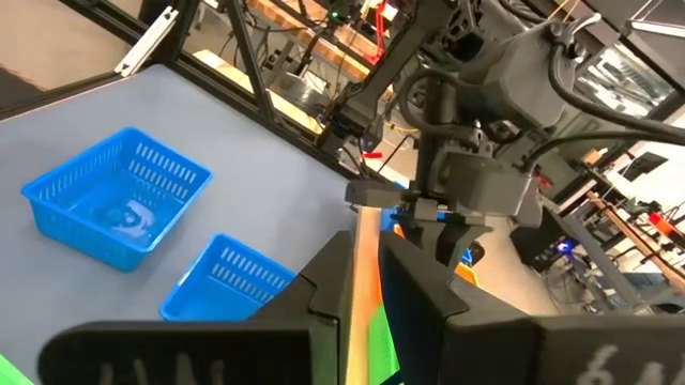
### Please identify which of point x=245, y=195 and point x=607, y=276 is nearest the camera.
[A] point x=245, y=195
[B] point x=607, y=276
[A]

### Please identify which of point x=331, y=160 and point x=553, y=89 is nearest the camera.
[A] point x=331, y=160
[B] point x=553, y=89
[B]

### Please identify which of point x=153, y=272 and point x=664, y=27 is nearest the camera.
[A] point x=153, y=272
[B] point x=664, y=27
[A]

### Point x=553, y=89 and point x=153, y=272: distance?
[A] 0.391 m
[B] 0.792 m
[A]

### How far is point x=553, y=295 from where the picture was taken?
[A] 1.507 m
[B] 3.078 m
[C] 2.153 m
[D] 1.054 m
[B]

### Give me the direct distance from point x=553, y=295 to point x=245, y=195.
[A] 5.394 m
[B] 8.538 m
[C] 13.515 m
[D] 3.408 m
[D]

### How far is point x=331, y=160 away from point x=607, y=276?
[A] 2.986 m
[B] 4.995 m
[A]

